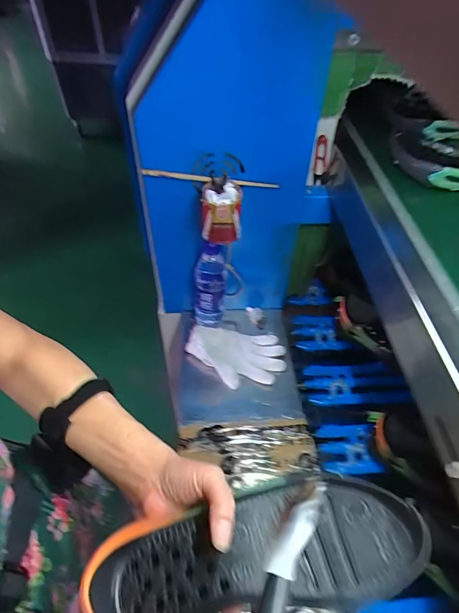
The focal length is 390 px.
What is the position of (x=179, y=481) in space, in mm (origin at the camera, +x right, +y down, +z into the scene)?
(-43, 152, 333)

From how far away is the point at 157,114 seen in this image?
92.2 centimetres

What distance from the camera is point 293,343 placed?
2.959ft

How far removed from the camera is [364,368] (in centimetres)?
83.6

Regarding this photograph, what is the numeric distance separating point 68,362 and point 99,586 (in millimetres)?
220

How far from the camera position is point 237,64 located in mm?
583

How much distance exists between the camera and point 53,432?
1.305 ft

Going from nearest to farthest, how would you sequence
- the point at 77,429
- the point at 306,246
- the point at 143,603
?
the point at 143,603 < the point at 77,429 < the point at 306,246

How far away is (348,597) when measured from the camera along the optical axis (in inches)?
10.87

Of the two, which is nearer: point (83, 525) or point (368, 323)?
point (83, 525)

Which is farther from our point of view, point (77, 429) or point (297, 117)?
point (297, 117)

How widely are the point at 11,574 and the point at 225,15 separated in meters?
0.679

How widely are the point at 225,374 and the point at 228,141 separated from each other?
1.480ft

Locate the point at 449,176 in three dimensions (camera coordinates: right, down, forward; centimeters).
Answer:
(31.9, -18.8, 55.5)

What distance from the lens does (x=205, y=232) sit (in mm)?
672

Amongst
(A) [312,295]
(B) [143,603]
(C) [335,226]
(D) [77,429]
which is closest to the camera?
(B) [143,603]

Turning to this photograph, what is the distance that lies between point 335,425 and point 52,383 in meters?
0.552

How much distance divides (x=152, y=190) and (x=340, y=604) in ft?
2.635

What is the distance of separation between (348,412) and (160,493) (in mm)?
516

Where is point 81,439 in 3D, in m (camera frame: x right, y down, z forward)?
(-0.148, 0.133, 0.385)

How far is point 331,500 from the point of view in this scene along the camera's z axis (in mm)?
318

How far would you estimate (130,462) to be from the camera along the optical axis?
36.2 centimetres

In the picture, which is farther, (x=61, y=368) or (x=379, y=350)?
(x=379, y=350)
